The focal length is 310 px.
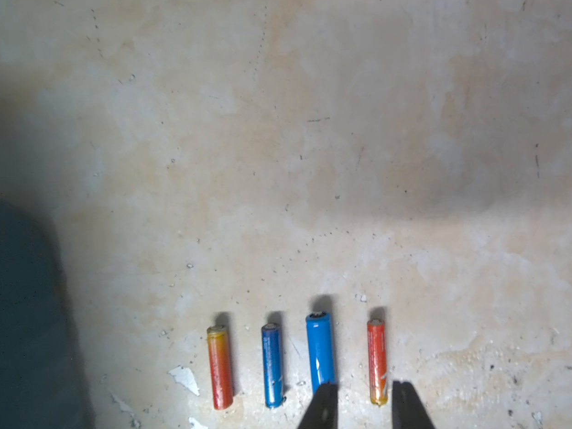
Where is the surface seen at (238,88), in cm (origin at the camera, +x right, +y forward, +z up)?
(-2.4, 18.2, 6.5)

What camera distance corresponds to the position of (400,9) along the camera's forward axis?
0.533 feet

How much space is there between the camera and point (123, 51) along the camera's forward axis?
19.5cm

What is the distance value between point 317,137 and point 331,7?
66 mm

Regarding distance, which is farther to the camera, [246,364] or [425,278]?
[246,364]

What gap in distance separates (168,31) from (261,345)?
172 millimetres

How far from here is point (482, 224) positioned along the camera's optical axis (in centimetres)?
15.5

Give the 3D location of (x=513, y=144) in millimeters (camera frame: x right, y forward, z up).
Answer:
(126, 150, 37)

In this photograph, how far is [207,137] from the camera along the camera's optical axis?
0.613 feet

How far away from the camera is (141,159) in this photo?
19.5cm

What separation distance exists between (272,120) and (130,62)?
83 mm

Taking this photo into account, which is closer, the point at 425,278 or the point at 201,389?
the point at 425,278

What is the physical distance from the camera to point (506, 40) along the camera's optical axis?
15.0 cm

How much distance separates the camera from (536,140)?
5.81 inches

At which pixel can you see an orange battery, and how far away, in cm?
[378, 361], 16.1 cm

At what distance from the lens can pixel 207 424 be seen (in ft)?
0.63

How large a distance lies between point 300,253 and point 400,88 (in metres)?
0.10
